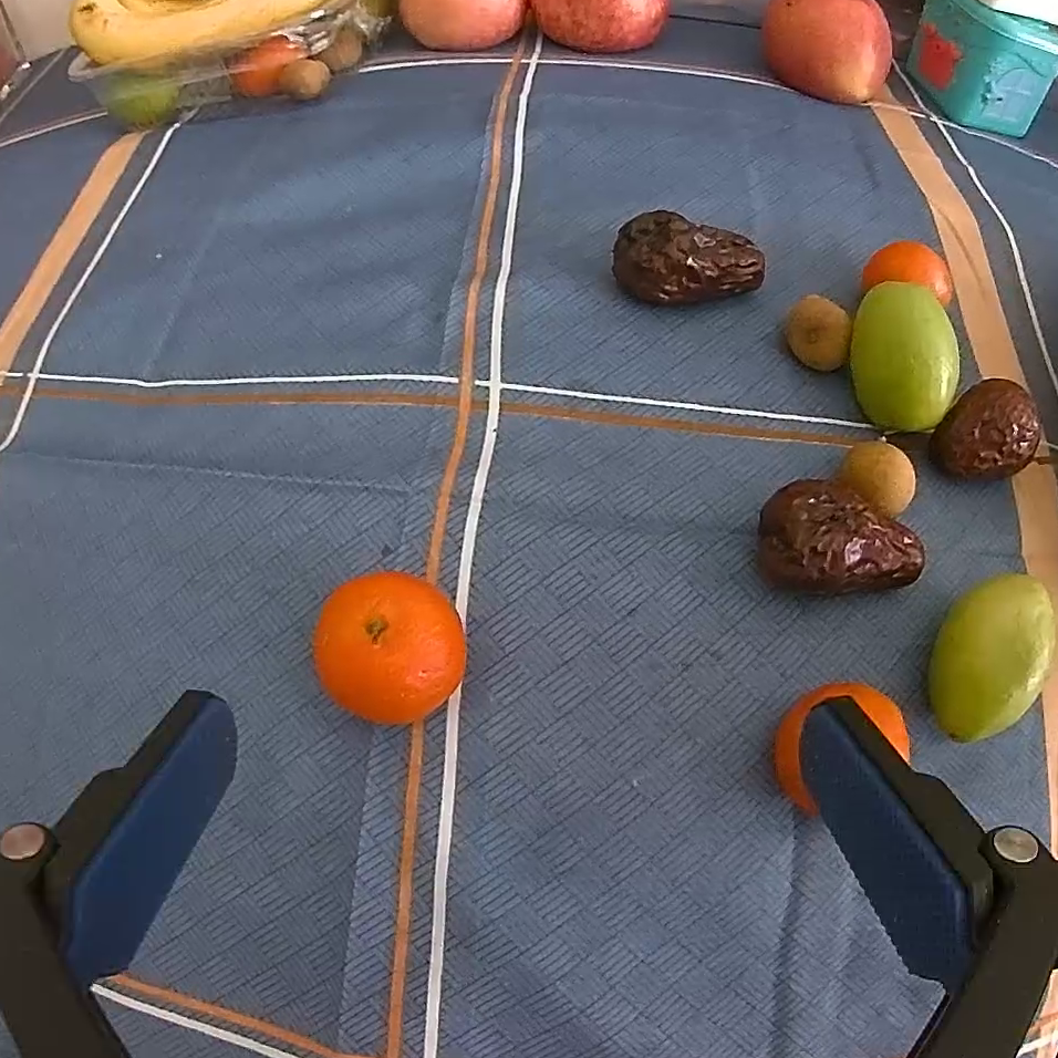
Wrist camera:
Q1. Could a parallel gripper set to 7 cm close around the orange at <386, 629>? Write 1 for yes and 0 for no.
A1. 1

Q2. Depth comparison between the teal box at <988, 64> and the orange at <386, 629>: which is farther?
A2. the teal box

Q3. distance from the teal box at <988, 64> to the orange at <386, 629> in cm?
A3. around 41.7 cm

